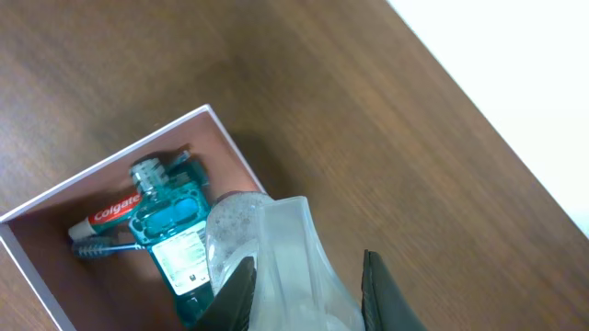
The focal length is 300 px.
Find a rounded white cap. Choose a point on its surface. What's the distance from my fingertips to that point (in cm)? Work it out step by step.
Where the fingertips would meet: pixel (291, 274), depth ≈ 9.5 cm
Rounded white cap: pixel (80, 231), depth ≈ 30.1 cm
Ahead = object depth - fingertip depth = 30.1 - 9.5 = 20.6 cm
Right of the fingertips ≈ -21.5 cm
Down from the fingertips ≈ 3.3 cm
Distance = sqrt(ahead^2 + right^2 + down^2) = sqrt(20.6^2 + (-21.5)^2 + 3.3^2) = 30.0 cm
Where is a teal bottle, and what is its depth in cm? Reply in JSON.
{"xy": [168, 219], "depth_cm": 30.1}
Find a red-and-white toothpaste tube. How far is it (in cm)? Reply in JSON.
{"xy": [113, 215], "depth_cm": 30.8}
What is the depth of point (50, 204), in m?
0.263
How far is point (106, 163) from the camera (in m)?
0.253
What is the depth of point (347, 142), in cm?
39.8
